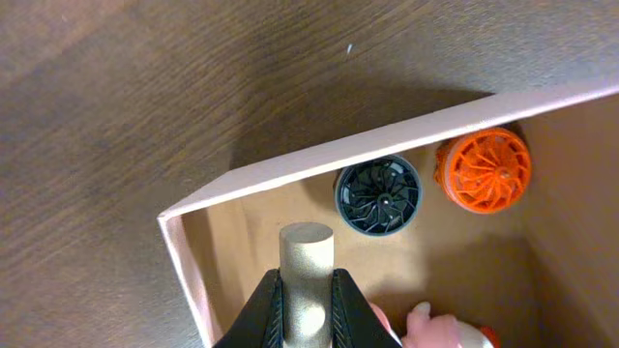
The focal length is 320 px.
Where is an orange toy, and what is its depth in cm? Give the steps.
Position in the image: (482, 173)
Edge pixels: (441, 185), (529, 158)
Size in pixels = √((529 - 441)² + (185 - 158)²) = 92 px
Physical size ≈ 5.2 cm
Depth = focal length · physical size / size in pixels = 320 · 5.2 / 92 = 18.1 cm
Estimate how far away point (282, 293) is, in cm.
8.9
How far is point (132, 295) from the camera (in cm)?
22.7
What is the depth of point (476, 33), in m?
0.198
